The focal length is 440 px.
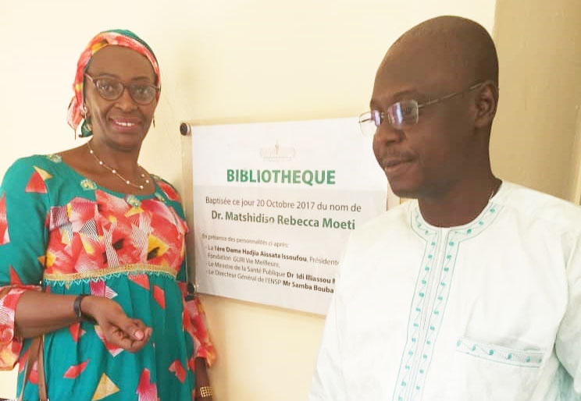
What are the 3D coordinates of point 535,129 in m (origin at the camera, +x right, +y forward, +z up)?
(0.58, 1.04, 0.17)

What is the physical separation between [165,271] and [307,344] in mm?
443

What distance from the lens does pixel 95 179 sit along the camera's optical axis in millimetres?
1176

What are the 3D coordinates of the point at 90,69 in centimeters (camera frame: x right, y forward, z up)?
(-53, 116, 34)

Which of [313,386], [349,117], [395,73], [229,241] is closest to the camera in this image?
[395,73]

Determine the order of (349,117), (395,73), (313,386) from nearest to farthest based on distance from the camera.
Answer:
(395,73), (313,386), (349,117)

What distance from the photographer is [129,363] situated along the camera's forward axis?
1128 mm

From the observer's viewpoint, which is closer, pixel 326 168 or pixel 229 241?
pixel 326 168

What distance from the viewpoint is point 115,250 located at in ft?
3.71

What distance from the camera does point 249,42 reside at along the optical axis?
1.25m

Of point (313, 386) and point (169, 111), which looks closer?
point (313, 386)

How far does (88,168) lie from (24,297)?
360 mm

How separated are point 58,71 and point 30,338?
1.12 m

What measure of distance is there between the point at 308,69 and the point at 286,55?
0.26ft

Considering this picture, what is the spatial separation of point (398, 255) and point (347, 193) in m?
0.33

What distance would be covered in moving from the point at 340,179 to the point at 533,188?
465mm

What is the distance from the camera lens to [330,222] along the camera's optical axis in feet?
3.73

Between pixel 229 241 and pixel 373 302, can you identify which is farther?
pixel 229 241

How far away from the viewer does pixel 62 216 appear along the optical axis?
1088 millimetres

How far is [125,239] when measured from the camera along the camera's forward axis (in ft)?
3.76

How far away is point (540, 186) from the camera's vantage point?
3.56 feet

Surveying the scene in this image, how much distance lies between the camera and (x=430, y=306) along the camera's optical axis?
0.73 meters

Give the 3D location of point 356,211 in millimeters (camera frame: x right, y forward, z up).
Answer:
(163, 1096, -26)
